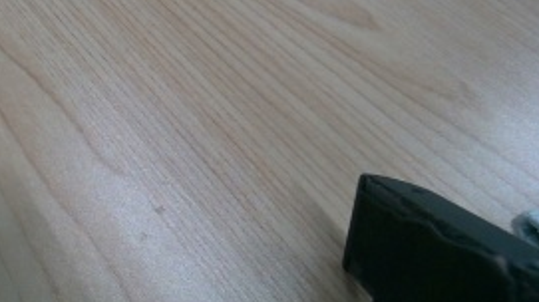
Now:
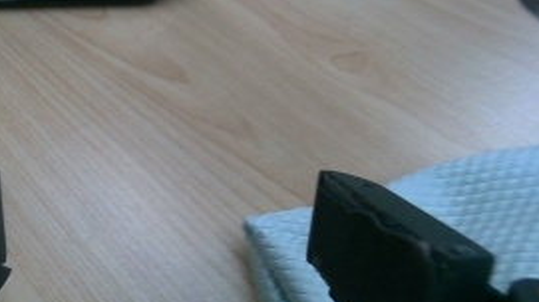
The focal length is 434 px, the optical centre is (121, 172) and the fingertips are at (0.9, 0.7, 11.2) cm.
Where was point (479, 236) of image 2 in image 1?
out of view
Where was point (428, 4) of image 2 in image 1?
out of view
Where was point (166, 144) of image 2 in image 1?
[360, 103]
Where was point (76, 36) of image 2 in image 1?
out of view
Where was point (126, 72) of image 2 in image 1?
[298, 11]
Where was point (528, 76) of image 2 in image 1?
out of view
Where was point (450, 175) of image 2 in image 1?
out of view
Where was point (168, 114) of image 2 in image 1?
[358, 67]
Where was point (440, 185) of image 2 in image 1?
out of view
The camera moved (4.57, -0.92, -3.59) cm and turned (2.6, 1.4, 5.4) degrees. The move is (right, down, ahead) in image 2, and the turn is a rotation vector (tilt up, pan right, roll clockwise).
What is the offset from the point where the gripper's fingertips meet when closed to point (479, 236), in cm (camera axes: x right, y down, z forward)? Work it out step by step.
In image 1: out of view, so can't triangulate
Depth by eye ≈ 11.6 cm
Right of the camera = (x − centre x) × depth / focal length = (479 − 121) × 11.6 / 434 = 9.6 cm
Down from the camera = (y − centre y) × depth / focal length = (236 − 172) × 11.6 / 434 = 1.7 cm
From the fingertips = (right, down, depth) − fingertips = (9.6, 1.7, 11.6) − (0.9, 0.7, 11.2) = (8.7, 1.0, 0.4) cm
Between the fingers? no
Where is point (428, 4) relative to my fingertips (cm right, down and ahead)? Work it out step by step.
In image 1: out of view, so can't triangulate
Depth by eye ≈ 19.1 cm
Right of the camera ≈ 13.7 cm
Down from the camera ≈ -7.5 cm
From the fingertips = (right, down, depth) − fingertips = (13.7, -7.5, 19.1) − (0.9, 0.7, 11.2) = (12.8, -8.2, 7.9) cm
Between the fingers? no
